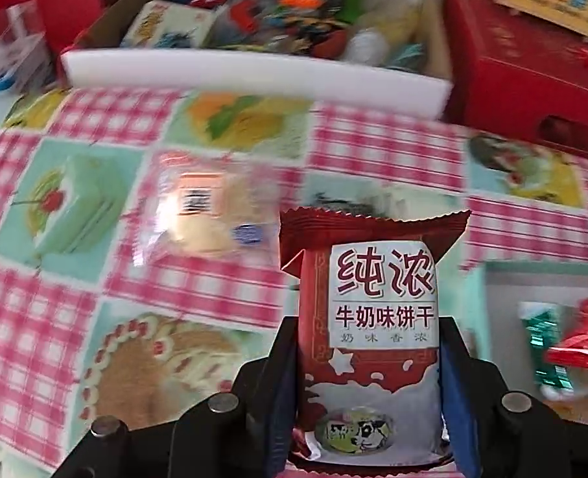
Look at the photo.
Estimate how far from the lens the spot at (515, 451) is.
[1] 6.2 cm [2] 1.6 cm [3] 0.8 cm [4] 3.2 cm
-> 1
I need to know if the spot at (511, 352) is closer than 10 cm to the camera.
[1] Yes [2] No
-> 2
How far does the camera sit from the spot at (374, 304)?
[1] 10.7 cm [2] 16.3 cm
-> 1
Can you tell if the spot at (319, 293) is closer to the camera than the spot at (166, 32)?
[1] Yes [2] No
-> 1
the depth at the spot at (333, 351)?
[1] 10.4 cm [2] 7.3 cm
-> 1
